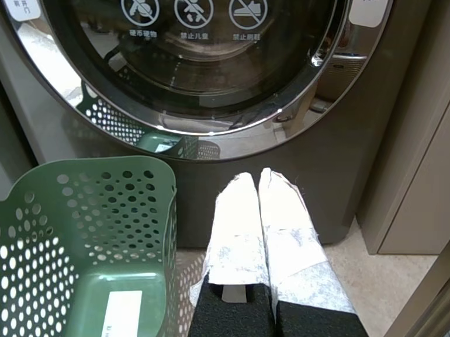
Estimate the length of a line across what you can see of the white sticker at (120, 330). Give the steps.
Real size ≈ 7.2 cm
Edges: (103, 327), (137, 334)
Size in pixels = √((137 - 103)² + (334 - 327)²) = 35 px
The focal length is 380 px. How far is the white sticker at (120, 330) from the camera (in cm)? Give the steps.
Distance = focal length × real size / size in pixels = 380 × 7.2 / 35 = 78.2 cm
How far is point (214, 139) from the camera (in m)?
0.645
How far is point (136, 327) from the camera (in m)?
0.761
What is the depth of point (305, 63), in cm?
57.5
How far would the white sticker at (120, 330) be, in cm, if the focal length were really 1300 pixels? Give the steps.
Distance = focal length × real size / size in pixels = 1300 × 7.2 / 35 = 267.4 cm
